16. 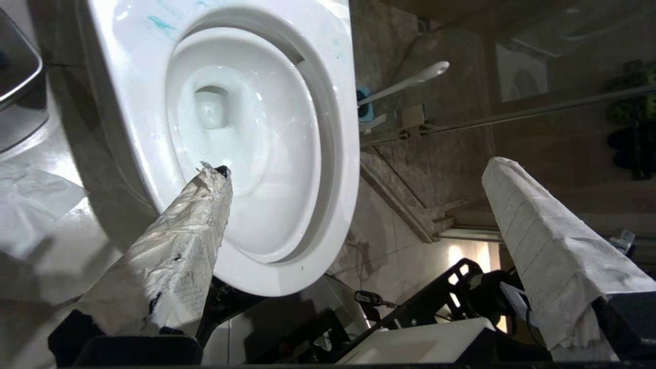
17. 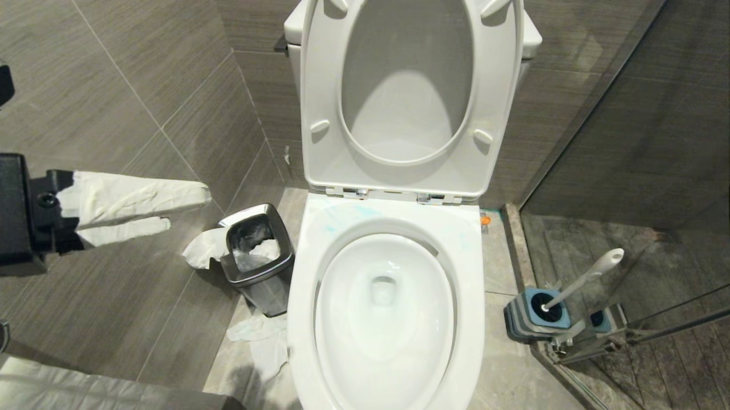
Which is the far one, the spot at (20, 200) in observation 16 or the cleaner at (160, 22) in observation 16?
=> The spot at (20, 200) in observation 16.
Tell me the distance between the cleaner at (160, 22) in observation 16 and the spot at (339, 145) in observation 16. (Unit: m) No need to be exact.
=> 0.33 meters.
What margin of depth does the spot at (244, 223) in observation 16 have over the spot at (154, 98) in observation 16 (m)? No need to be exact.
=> 0.17 meters.
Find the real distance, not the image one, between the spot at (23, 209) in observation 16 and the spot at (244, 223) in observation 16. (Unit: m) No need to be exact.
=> 0.45 meters.
